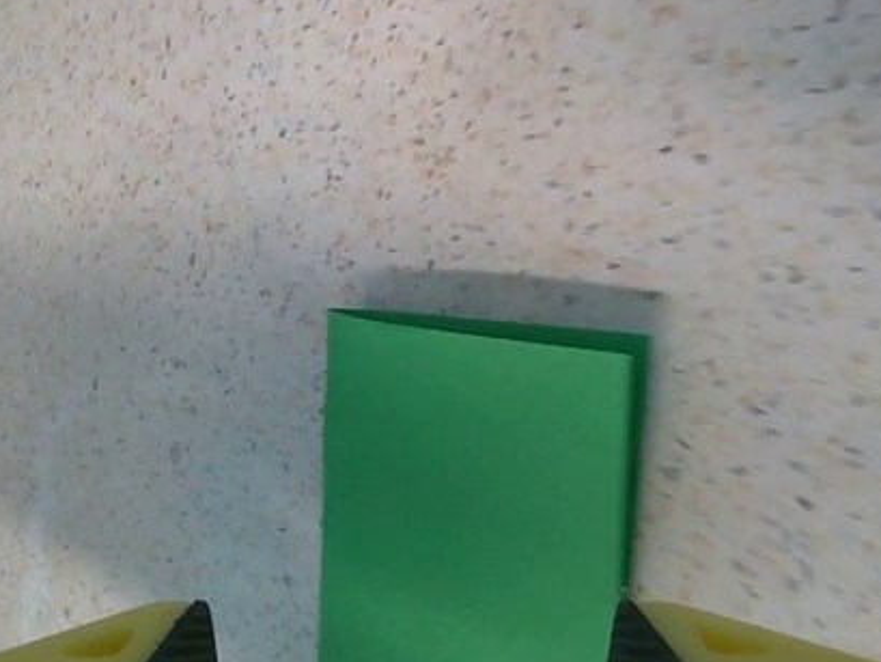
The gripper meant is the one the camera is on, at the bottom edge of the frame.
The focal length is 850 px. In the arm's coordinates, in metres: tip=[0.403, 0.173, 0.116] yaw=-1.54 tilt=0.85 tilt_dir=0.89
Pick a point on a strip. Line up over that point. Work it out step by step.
Strip: pixel (472, 557)
Spot straight below the gripper: (751, 514)
Error right in the image ≈ -0.067 m
Error up in the image ≈ -0.016 m
Image right, in the arm's axes = (cos(yaw), sin(yaw)) = (cos(-1.54), sin(-1.54)) = (0.031, -1.000)
Image up, in the arm's axes = (-sin(yaw), cos(yaw)) = (1.000, 0.031)
Move = error right · image right + error up · image up = -0.067 · (0.031, -1.000) + (-0.016) · (1.000, 0.031) = (-0.018, 0.067) m
New position = tip + move = (0.403, 0.173) + (-0.018, 0.067) = (0.385, 0.240) m
Length of the move = √((-0.018)² + 0.067²) = 0.069 m
Lined up before moving (within 0.02 m)? 0.069 ≥ 0.02, so no
